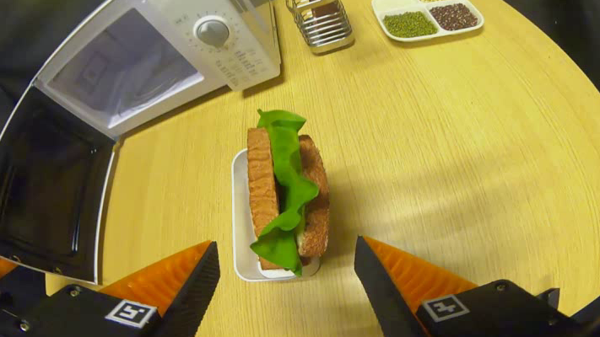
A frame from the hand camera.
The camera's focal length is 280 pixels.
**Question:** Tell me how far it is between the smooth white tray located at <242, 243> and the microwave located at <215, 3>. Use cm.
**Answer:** Measured point to point, the smooth white tray located at <242, 243> and the microwave located at <215, 3> are 29.1 cm apart.

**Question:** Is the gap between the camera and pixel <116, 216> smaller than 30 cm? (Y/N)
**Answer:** N

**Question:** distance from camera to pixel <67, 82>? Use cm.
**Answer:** Judging by eye, pixel <67, 82> is 32.7 cm from the camera.

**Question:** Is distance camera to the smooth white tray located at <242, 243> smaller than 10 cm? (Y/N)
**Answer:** N

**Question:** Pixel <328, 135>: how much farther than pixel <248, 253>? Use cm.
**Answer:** The extra depth of pixel <328, 135> over pixel <248, 253> is 6.4 cm.

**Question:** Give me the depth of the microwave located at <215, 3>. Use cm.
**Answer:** The estimated depth of the microwave located at <215, 3> from the camera is 23.6 cm.

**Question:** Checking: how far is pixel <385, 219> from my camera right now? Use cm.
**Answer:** Pixel <385, 219> is at a depth of 24.2 cm.

